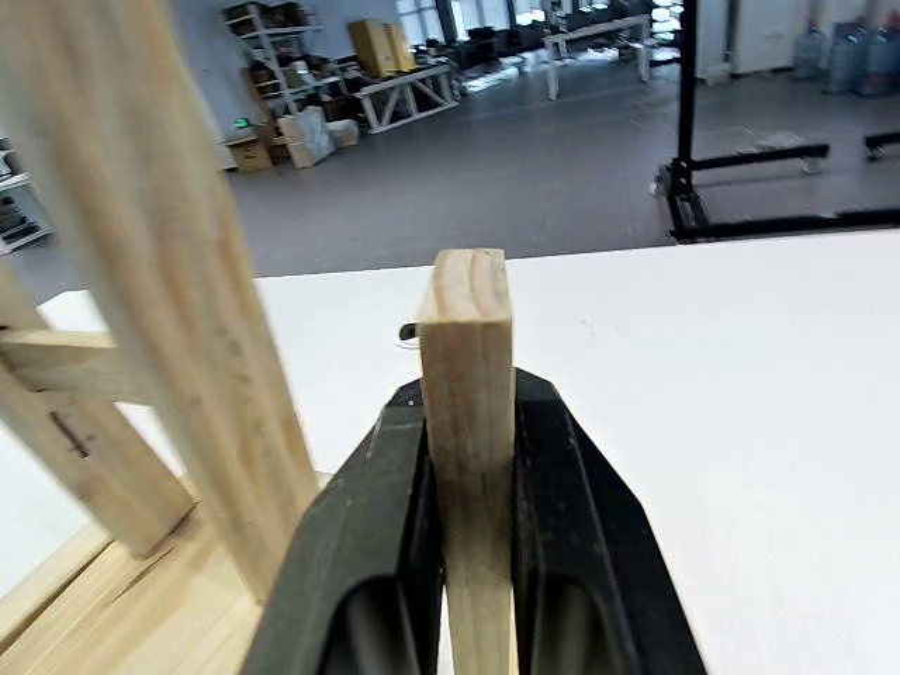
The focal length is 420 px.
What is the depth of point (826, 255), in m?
0.347
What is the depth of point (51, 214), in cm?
9.2
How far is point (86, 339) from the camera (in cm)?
15.6
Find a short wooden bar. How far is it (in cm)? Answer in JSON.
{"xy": [467, 421], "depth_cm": 6.4}
